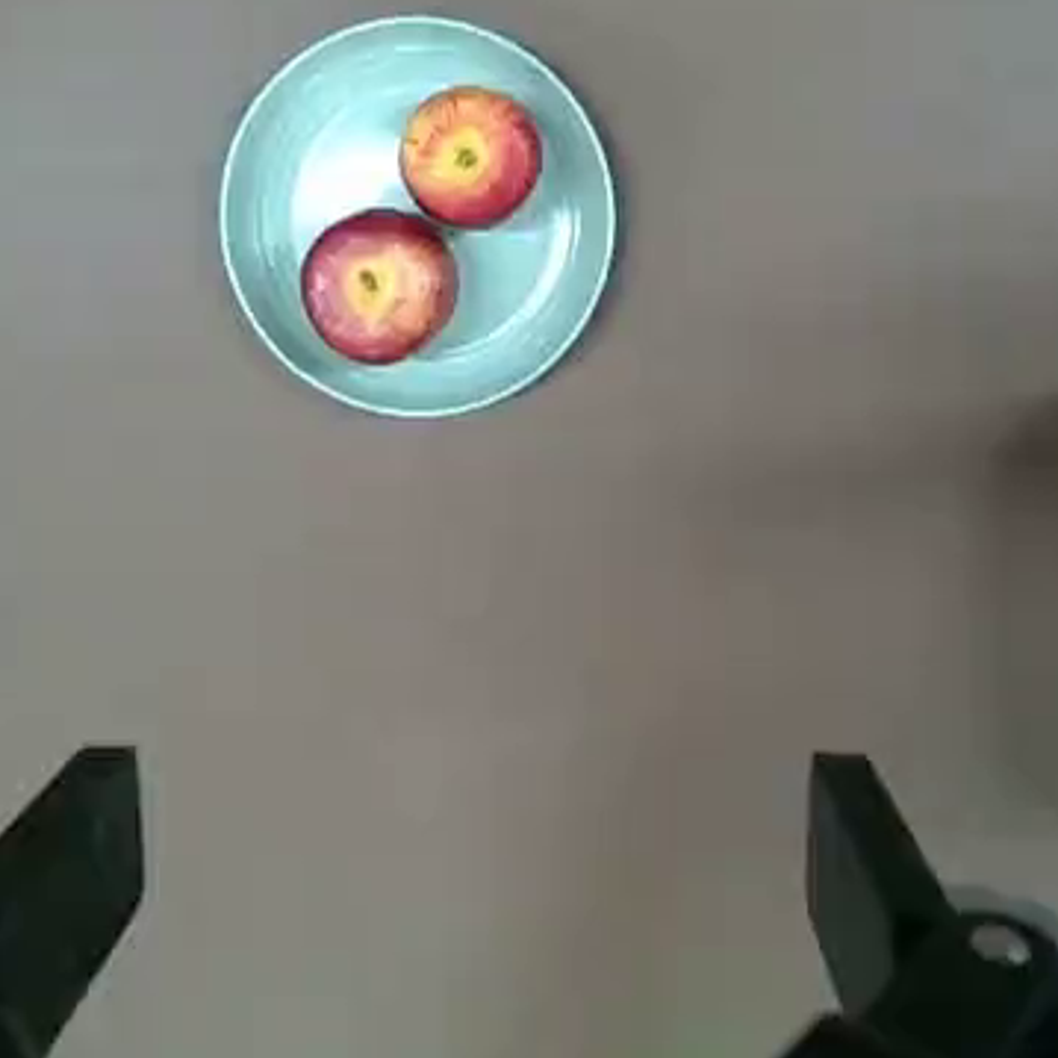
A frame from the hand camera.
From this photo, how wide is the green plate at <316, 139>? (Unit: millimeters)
200 mm.
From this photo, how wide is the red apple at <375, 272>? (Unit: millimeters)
71 mm.
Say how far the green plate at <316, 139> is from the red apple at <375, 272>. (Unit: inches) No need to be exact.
4 in.
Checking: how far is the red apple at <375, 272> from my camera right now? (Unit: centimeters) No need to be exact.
54 cm.
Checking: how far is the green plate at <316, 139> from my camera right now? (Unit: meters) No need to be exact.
0.59 m.
